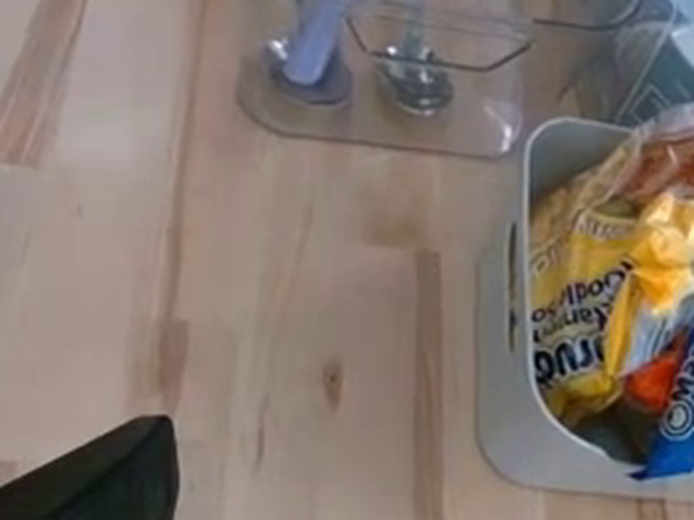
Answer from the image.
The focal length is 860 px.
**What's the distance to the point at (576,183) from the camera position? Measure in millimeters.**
341 millimeters.

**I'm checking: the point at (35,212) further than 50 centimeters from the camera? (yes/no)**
No.

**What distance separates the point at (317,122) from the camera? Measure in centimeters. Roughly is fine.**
42 centimeters.

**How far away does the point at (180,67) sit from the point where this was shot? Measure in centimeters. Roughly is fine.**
42 centimeters.

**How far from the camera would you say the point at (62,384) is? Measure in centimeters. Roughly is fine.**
34 centimeters.

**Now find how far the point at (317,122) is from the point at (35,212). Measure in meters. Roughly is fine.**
0.13 meters.

